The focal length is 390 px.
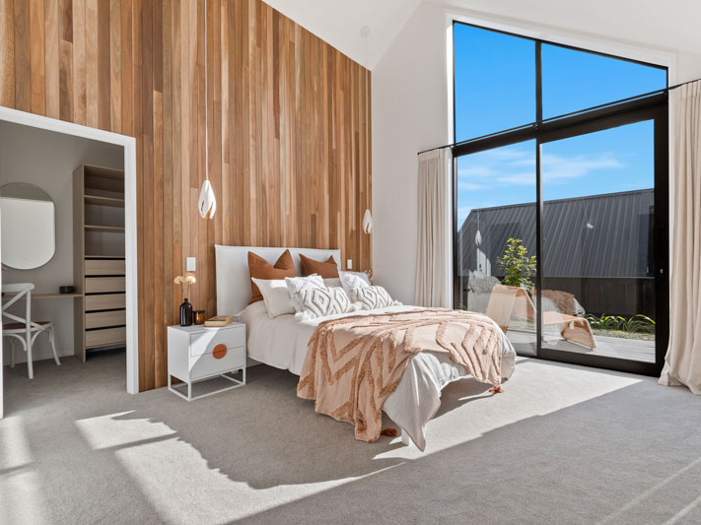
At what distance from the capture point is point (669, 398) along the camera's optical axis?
3.09 metres

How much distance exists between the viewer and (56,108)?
111 inches

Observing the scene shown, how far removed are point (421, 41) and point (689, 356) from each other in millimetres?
4569

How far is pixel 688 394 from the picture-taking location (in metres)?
3.17

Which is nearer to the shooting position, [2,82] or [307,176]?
[2,82]

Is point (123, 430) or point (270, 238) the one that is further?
point (270, 238)

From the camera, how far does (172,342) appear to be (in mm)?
3253

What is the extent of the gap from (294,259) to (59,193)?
2.82 metres

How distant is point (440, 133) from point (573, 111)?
1496 mm

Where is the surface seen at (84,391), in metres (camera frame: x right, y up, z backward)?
(-2.21, -1.07, -3.24)

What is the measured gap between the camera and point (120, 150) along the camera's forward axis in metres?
4.94

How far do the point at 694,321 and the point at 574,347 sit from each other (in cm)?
107

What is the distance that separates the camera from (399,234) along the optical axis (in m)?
5.49

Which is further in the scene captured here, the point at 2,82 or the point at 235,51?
the point at 235,51

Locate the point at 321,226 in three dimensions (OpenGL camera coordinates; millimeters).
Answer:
(-364, 463, -4995)

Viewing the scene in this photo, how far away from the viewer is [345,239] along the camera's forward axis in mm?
5355

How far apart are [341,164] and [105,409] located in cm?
381

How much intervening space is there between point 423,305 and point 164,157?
339cm

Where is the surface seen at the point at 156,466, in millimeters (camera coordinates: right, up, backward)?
(-1024, -1075, -2064)

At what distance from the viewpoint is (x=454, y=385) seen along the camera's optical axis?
3.43m

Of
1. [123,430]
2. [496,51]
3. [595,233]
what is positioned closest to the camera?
[123,430]

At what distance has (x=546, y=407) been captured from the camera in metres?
2.91

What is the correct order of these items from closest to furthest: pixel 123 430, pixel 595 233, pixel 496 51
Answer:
pixel 123 430, pixel 595 233, pixel 496 51
